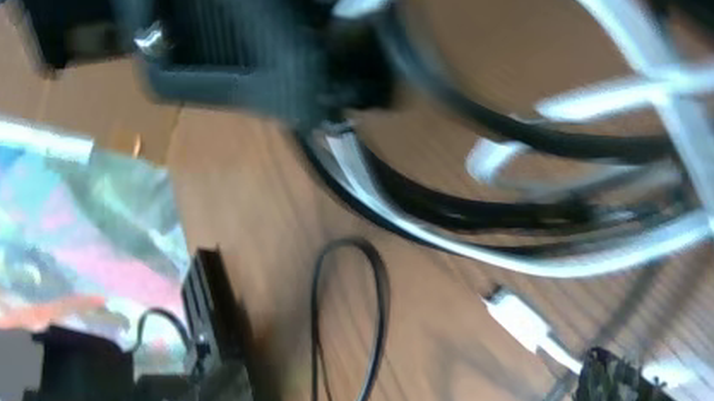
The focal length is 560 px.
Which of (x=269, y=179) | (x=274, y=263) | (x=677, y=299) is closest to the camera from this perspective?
(x=677, y=299)

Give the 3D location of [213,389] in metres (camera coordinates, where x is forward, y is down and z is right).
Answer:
(0.084, 0.028, -0.021)

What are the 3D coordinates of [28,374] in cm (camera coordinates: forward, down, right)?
(34.5, 10.4, -19.5)

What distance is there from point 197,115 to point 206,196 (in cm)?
16.2

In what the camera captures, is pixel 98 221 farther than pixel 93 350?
Yes

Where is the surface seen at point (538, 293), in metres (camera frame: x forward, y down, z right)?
(0.238, 0.041, 0.080)

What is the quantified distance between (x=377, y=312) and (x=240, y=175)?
0.978 feet

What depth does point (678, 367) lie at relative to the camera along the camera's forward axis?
0.181m

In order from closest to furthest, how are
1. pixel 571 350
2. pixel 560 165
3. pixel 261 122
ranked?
pixel 571 350, pixel 560 165, pixel 261 122

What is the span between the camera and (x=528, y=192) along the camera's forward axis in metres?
0.254

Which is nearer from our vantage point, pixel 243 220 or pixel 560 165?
pixel 560 165

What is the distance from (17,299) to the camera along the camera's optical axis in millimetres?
923

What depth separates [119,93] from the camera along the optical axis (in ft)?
2.748

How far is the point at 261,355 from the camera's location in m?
0.461

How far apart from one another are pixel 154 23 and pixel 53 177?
0.857 metres

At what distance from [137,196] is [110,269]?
0.473 ft

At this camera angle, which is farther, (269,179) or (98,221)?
(98,221)

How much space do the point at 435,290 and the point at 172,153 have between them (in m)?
0.660

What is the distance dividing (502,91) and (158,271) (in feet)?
2.796

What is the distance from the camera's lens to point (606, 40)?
0.233m

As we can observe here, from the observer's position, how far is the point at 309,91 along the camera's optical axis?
8.7cm

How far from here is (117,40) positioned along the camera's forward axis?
0.493 ft

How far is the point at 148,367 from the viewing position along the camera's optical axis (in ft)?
1.550
